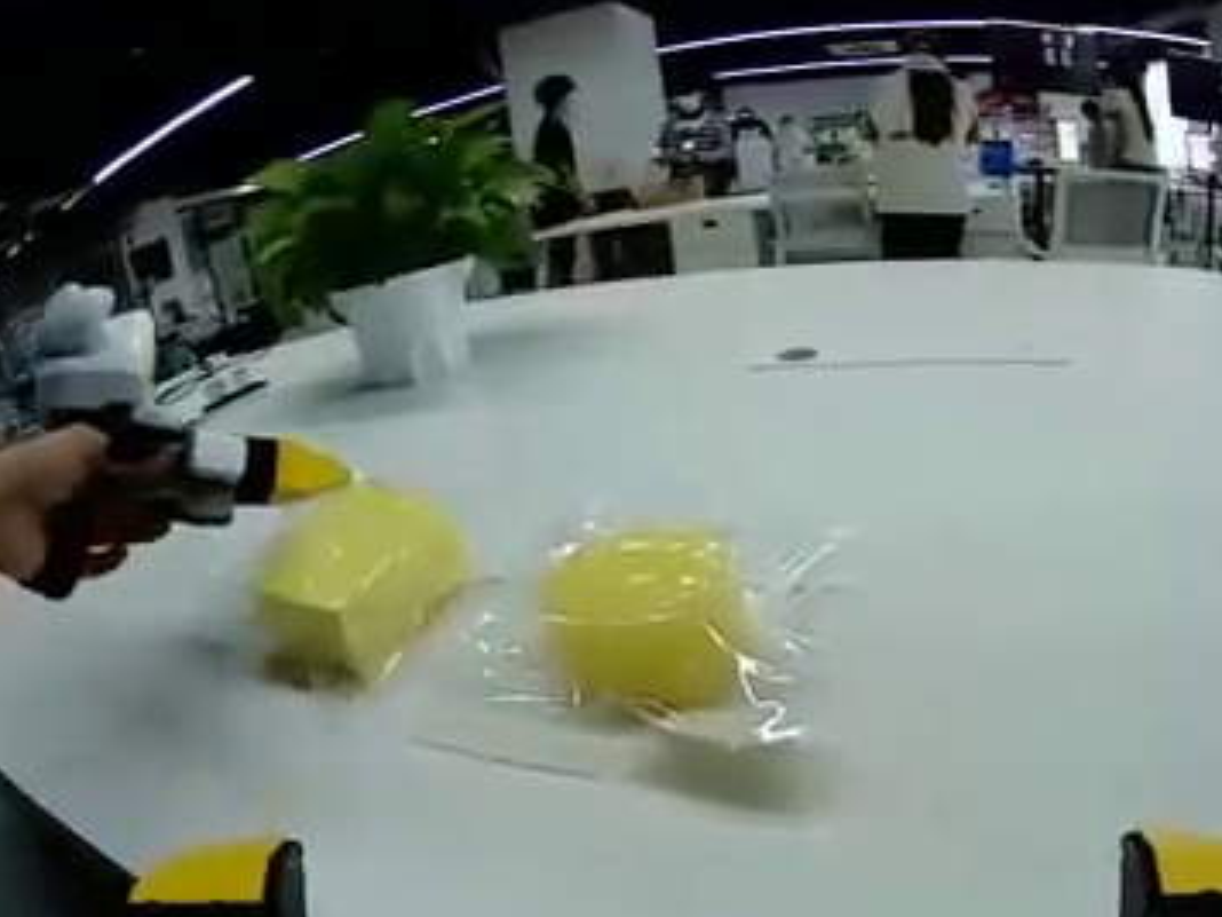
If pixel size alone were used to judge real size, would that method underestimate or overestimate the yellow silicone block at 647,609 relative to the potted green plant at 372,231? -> overestimate
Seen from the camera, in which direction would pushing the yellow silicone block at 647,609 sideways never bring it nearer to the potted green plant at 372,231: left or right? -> right
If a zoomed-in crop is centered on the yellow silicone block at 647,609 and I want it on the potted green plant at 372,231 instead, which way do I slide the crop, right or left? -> left
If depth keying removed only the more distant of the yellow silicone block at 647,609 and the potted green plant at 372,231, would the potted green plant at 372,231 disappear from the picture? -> yes
